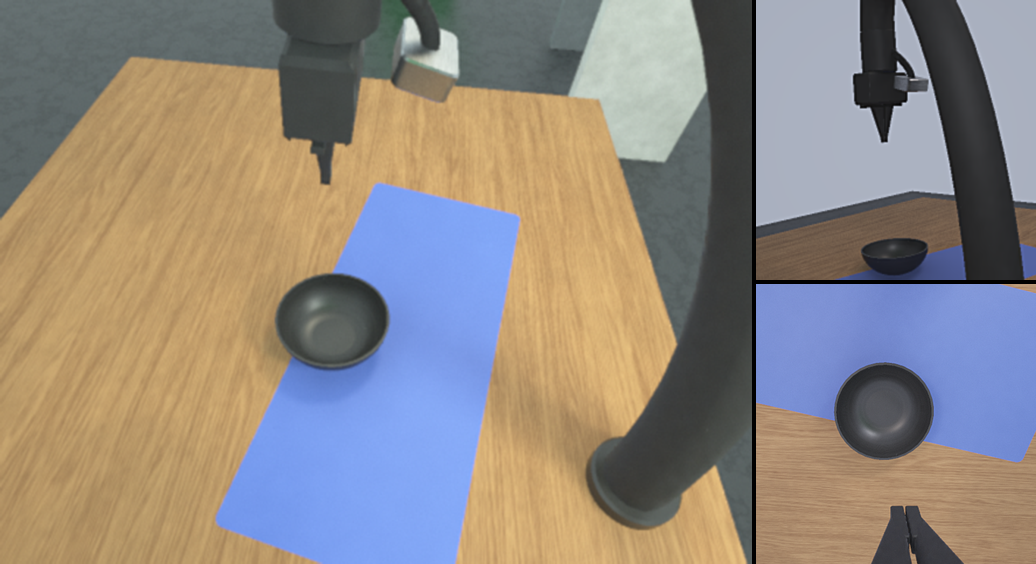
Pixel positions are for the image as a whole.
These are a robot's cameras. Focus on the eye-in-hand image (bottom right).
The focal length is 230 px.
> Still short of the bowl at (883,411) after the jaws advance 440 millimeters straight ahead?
No
